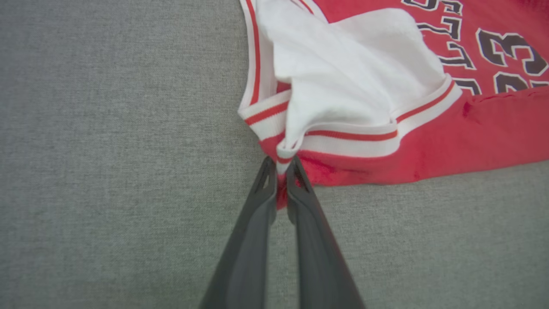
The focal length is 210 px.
Point (119,58) to the garment at (493,128), how far, in millimeters?
=> 274 millimetres.
Find the depth of the garment at (493,128). Answer in millimeters.
=> 154 millimetres.
Tell me the distance from the viewpoint to point (152,32). Answer in millimeters.
=> 141 millimetres.
Tell me the distance from the camera to point (373,268). Answer in millimeters.
=> 127 millimetres.
What's the depth of point (164,212) in this frame, in millimeters?
=> 117 millimetres.
Looking at this photo, what's the depth of point (91,217), in millimeters?
=> 111 millimetres.
Quick one: depth of point (176,110), in millimeters?
=> 130 millimetres.
